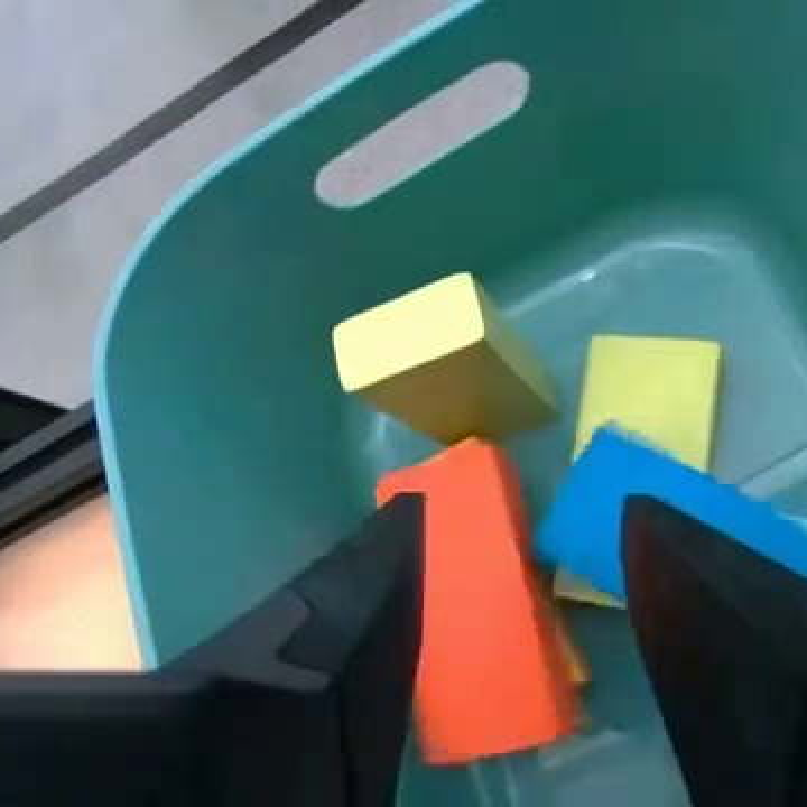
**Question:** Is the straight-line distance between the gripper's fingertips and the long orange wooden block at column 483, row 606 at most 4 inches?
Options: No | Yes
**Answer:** Yes

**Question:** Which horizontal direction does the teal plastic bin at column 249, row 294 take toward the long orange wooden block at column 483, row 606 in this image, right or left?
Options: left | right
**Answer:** right

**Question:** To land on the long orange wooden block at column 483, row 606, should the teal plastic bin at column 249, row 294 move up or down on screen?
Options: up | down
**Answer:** down

